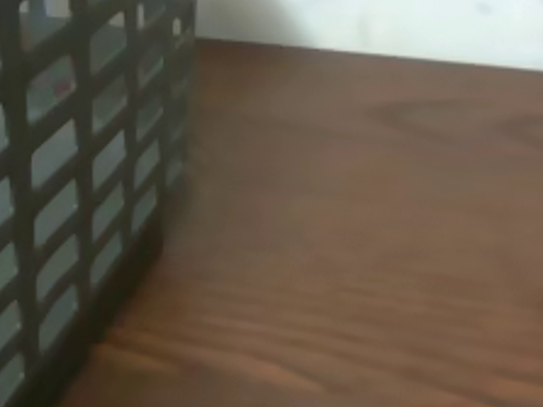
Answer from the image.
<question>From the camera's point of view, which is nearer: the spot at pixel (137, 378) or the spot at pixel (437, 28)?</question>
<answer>the spot at pixel (137, 378)</answer>
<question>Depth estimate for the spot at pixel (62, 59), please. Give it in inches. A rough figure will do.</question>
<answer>about 10 in</answer>
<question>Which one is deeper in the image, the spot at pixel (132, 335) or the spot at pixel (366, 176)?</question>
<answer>the spot at pixel (366, 176)</answer>
